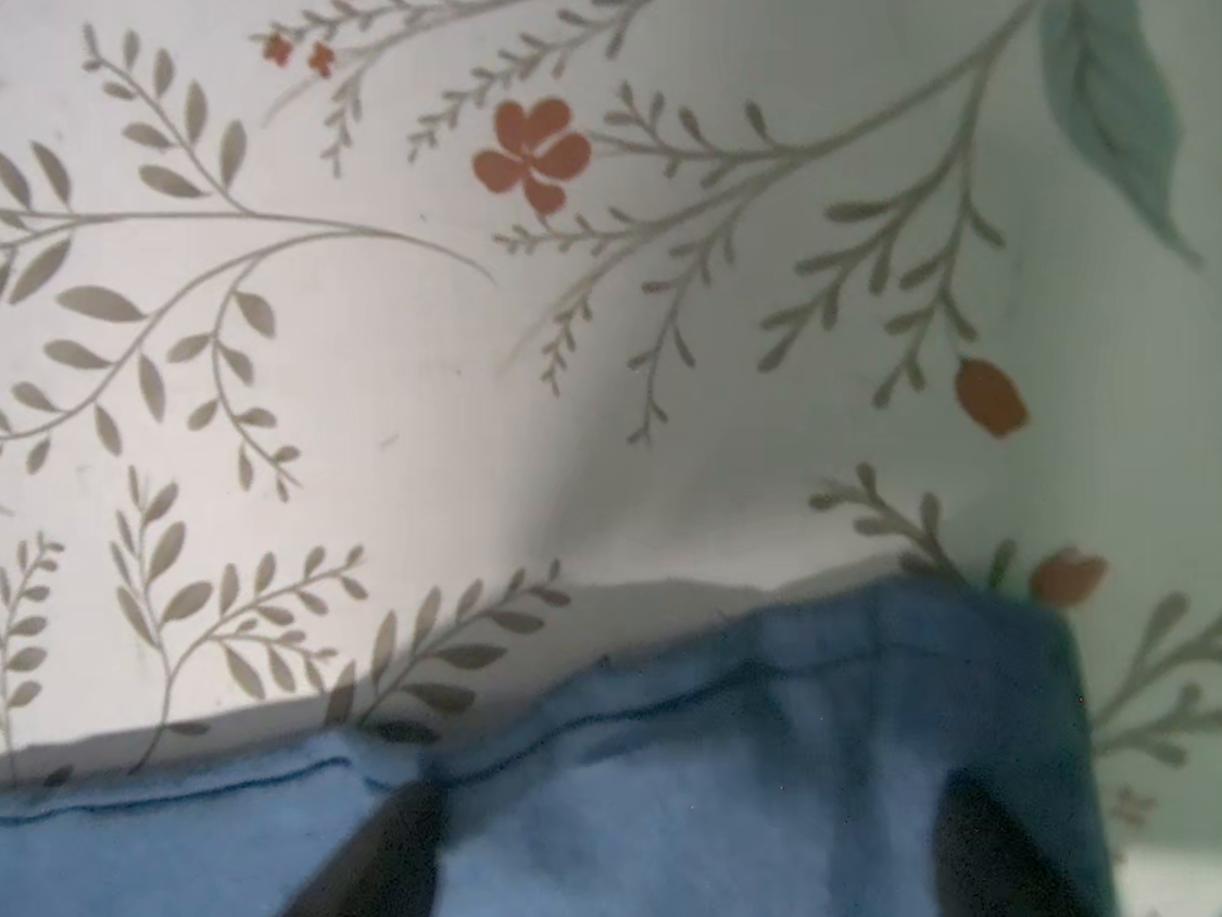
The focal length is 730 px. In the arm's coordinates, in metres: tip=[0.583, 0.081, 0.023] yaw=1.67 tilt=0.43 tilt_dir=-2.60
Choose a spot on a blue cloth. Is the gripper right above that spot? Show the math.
Blue cloth: pixel (689, 915)
Going straight down, the gripper lands at: (692, 803)
Offset right in the picture ≈ -0.001 m
Offset up in the picture ≈ -0.016 m
Picture right, in the arm's axes = (cos(yaw), sin(yaw)) = (cos(1.67), sin(1.67)) = (-0.099, 0.995)
Picture up, in the arm's axes = (-sin(yaw), cos(yaw)) = (-0.995, -0.099)
Move = offset right × picture right + offset up × picture up = -0.001 × (-0.099, 0.995) + (-0.016) × (-0.995, -0.099) = (0.016, 0.001) m
New position = tip + move = (0.583, 0.081) + (0.016, 0.001) = (0.599, 0.082) m
Distance to move = √(0.016² + 0.001²) = 0.016 m
Lined up (within 0.02 m)? 0.016 < 0.02, so yes
